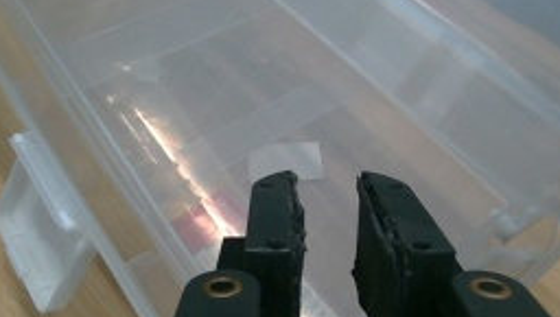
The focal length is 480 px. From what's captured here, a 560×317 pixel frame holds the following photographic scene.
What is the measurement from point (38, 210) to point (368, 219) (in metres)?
0.196

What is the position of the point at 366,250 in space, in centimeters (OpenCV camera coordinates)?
(1.8, 1.9, 9.6)

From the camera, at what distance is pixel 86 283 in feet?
0.919

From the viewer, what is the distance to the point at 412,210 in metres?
0.089

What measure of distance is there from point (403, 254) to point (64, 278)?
17.8cm

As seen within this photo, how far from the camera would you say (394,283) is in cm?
7.7

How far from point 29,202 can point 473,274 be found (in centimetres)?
22.7

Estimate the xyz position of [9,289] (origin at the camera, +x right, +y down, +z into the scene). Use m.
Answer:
(-0.158, 0.077, 0.275)

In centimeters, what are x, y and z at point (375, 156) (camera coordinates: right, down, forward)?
(6.0, -0.1, 29.8)

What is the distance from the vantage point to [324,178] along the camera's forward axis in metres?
0.290

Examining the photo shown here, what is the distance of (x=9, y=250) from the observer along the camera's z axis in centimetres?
23.4

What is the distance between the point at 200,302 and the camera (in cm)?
6.7

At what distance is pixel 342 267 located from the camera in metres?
0.257

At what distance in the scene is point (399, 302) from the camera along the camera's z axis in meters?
0.076

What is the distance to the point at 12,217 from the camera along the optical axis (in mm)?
242
